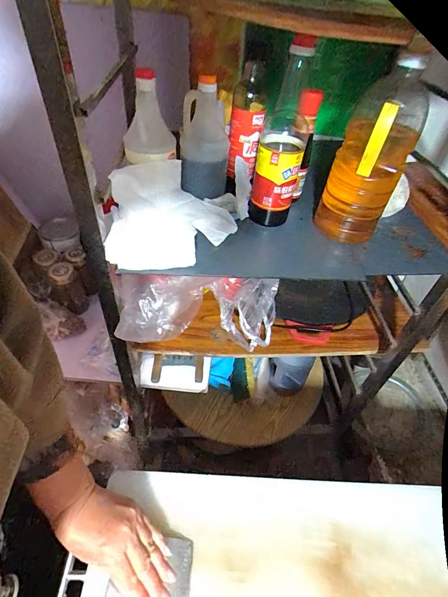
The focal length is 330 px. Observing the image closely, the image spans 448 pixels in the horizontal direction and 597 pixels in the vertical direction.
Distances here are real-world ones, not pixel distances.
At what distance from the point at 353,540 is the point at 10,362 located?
48.7cm

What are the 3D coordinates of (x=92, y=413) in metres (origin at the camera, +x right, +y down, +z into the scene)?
(-0.410, 0.359, 1.015)

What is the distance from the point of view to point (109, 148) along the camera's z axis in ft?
2.843

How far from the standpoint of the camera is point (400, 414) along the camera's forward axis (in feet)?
3.321

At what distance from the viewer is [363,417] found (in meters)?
0.995

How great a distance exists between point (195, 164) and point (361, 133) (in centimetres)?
26.3

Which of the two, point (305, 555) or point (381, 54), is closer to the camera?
point (381, 54)

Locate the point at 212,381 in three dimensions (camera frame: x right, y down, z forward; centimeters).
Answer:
(-3.4, 25.1, 98.1)

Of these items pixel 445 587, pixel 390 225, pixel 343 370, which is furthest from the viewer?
pixel 343 370

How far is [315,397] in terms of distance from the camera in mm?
1028

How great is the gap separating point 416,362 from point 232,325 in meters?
0.691

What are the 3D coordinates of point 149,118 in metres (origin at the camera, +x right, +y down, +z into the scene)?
(-0.118, -0.285, 0.515)

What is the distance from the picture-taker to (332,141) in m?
0.877

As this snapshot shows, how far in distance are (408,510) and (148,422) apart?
732 millimetres

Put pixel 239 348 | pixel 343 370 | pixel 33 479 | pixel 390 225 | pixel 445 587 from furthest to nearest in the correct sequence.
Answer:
pixel 343 370 > pixel 239 348 > pixel 390 225 > pixel 445 587 > pixel 33 479

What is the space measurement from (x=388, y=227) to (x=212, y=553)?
1.980ft

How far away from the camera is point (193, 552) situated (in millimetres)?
418

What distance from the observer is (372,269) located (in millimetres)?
516

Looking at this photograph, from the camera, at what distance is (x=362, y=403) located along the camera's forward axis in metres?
0.978

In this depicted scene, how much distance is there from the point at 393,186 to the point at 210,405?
2.548ft

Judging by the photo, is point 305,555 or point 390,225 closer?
point 305,555

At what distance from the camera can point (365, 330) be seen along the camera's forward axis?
0.850 metres

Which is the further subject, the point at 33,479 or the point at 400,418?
the point at 400,418
